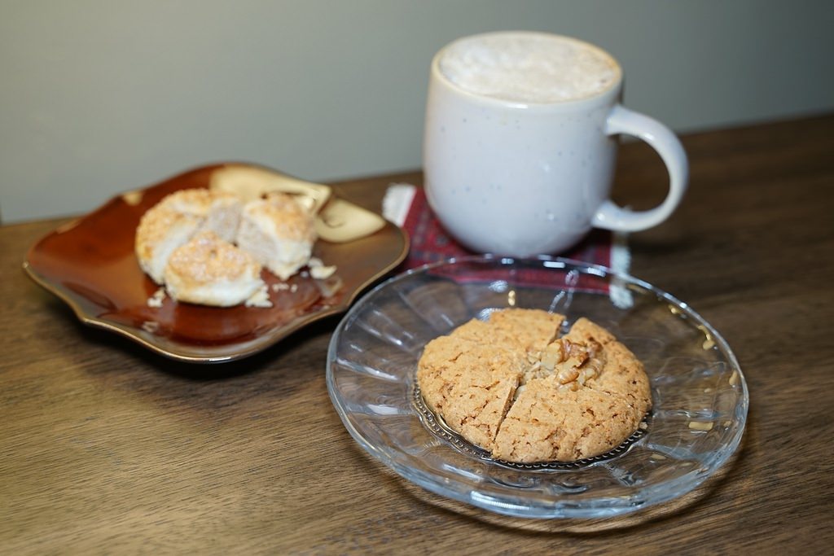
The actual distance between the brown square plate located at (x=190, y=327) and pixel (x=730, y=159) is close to 33.9 centimeters.
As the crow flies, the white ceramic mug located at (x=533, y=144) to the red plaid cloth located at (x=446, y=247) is 8.7 centimeters.
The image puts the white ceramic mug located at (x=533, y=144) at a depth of 53.9 centimeters.
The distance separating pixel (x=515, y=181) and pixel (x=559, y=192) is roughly 2.1 centimeters.
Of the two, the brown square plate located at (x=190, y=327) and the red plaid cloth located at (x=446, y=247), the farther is the red plaid cloth.
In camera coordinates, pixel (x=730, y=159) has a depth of 70.8 centimeters.
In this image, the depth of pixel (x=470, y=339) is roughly 50.6 centimeters.
